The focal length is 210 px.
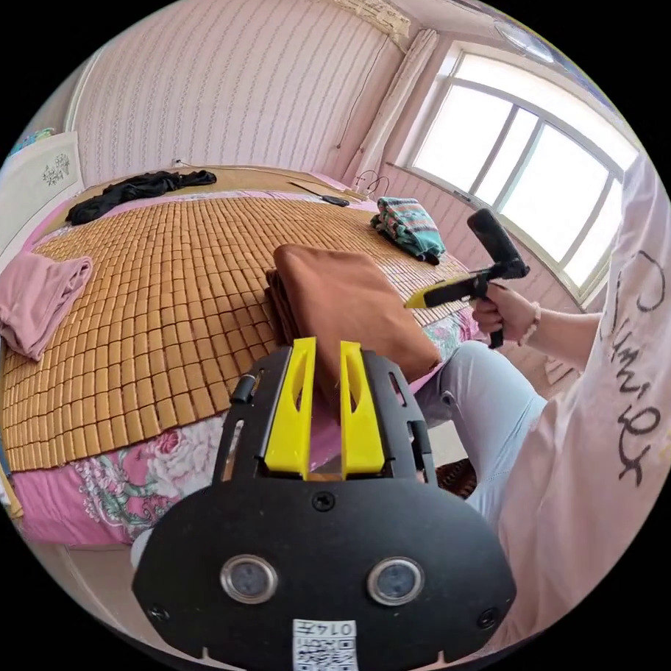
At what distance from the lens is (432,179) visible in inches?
60.52

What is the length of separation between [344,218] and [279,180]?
2.202ft

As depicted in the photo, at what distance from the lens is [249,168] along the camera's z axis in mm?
1201

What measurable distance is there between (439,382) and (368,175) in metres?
2.206

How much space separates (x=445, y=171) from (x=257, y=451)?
2436 mm

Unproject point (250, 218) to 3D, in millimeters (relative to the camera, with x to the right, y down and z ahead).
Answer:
(-281, -392, 592)

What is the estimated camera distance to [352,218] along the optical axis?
2.965ft

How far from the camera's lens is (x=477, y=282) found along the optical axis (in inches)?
9.44

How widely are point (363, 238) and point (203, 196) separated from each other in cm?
70.0

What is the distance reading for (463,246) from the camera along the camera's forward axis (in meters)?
1.490

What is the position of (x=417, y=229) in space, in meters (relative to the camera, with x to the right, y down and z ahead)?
(0.352, -0.454, 0.781)

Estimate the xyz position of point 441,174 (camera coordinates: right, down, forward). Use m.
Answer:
(1.058, -1.588, 1.524)

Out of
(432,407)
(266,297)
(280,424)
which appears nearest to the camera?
(280,424)

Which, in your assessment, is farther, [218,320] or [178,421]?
[218,320]

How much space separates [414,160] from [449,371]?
2.331 meters

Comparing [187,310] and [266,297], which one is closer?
[187,310]

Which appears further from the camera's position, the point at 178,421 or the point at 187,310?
the point at 187,310

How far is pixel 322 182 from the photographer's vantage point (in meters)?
1.440

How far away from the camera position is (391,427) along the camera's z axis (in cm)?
7.2

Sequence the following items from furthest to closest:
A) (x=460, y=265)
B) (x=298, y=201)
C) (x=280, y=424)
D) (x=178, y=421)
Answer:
1. (x=460, y=265)
2. (x=298, y=201)
3. (x=178, y=421)
4. (x=280, y=424)

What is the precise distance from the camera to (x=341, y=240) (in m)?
0.669

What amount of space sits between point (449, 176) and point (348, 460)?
238.9 centimetres

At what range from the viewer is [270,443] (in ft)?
0.213
